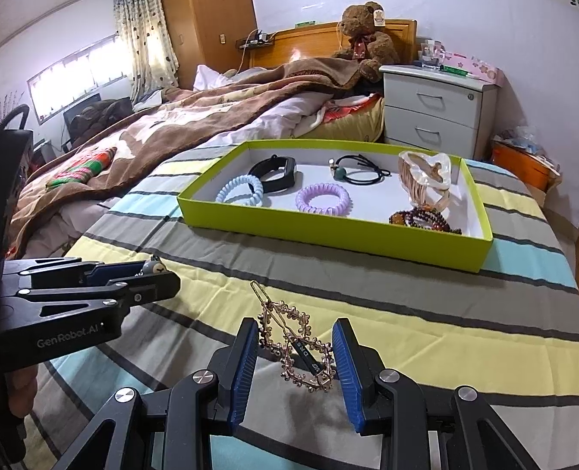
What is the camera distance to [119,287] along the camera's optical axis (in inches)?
4.93

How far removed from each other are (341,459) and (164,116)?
161.7cm

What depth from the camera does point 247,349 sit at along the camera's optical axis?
9.2cm

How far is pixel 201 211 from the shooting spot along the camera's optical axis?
239mm

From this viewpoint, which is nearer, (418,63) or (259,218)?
(259,218)

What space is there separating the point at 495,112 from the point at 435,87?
44.5 cm

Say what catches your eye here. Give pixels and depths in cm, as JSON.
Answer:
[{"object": "brown blanket", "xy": [209, 113], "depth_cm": 97.7}, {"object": "white nightstand", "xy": [437, 103], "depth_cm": 74.9}, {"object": "gold filigree hair clip", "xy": [295, 349], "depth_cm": 11.2}]

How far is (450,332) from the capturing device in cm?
13.7

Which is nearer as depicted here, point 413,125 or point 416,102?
point 416,102

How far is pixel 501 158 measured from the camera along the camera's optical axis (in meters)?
0.796

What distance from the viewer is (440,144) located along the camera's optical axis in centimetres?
82.9

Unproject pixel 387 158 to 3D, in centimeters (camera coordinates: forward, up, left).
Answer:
(28.8, 9.1, -11.3)

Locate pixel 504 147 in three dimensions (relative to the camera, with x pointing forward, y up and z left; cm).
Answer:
(78.1, 38.6, -87.2)

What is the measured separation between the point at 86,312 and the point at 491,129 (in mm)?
1367

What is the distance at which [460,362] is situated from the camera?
0.120 m

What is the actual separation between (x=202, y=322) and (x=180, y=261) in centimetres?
7.5

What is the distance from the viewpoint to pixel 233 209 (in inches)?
8.65

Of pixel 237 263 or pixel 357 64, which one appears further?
pixel 357 64
